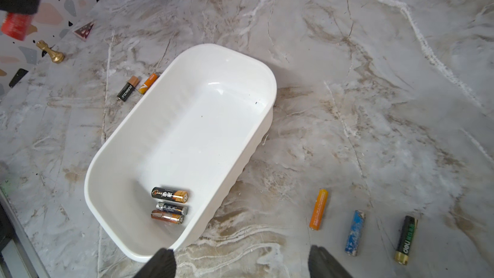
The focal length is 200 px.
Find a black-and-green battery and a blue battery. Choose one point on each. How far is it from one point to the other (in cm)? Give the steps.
Black-and-green battery: pixel (406, 240), depth: about 19.4 cm
Blue battery: pixel (355, 233), depth: about 20.6 cm
Gap across the image: about 4.3 cm
Depth gap = 20.6 - 19.4 = 1.2 cm
Distance = sqrt(gap across the image^2 + depth gap^2) = sqrt(4.3^2 + 1.2^2) = 4.5 cm
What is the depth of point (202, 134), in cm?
30.5
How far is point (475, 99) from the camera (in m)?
0.236
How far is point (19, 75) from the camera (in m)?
0.543
